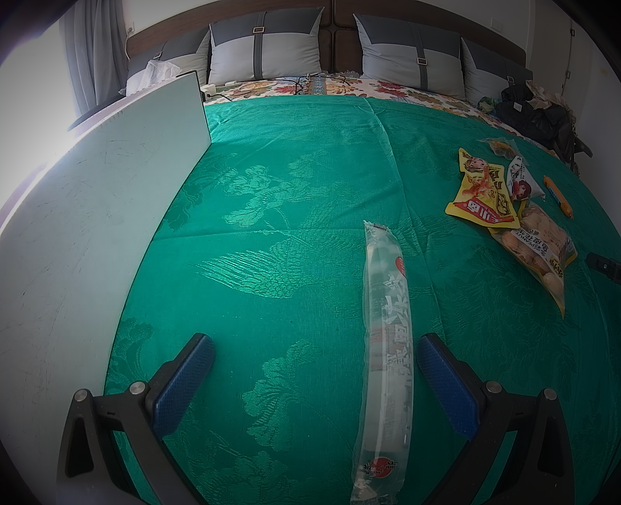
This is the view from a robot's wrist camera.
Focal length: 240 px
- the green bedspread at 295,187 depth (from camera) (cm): 18.9
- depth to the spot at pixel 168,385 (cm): 6.7
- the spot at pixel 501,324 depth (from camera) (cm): 11.4
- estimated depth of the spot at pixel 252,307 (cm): 12.6
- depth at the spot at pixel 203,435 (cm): 8.5
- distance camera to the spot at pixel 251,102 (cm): 35.8
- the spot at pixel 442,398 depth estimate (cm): 7.7
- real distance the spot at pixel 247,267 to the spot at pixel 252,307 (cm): 2.8
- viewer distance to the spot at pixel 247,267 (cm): 14.2
